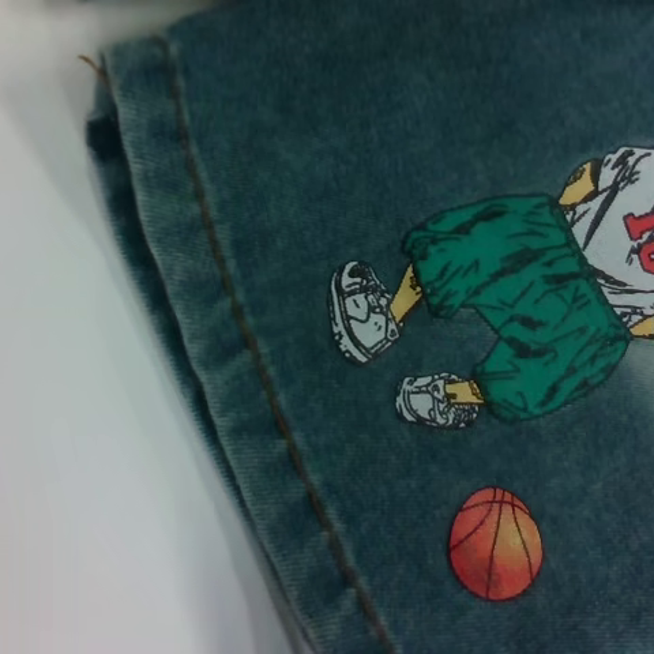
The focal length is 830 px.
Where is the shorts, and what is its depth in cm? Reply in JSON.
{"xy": [502, 258], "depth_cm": 23.7}
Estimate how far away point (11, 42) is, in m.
0.20
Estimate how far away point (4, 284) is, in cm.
19.0
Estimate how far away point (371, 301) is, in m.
0.22
